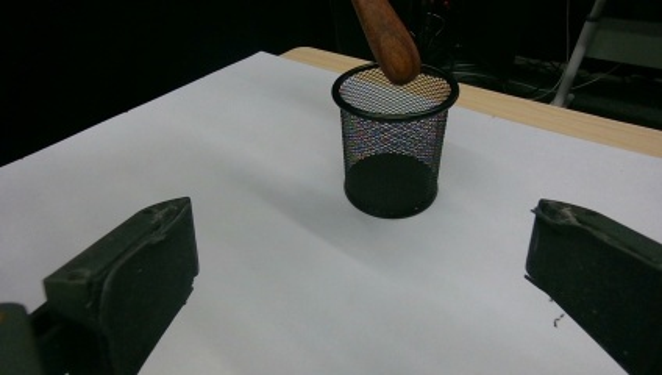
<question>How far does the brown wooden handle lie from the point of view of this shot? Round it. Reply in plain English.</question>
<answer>Roughly 0.21 m.</answer>
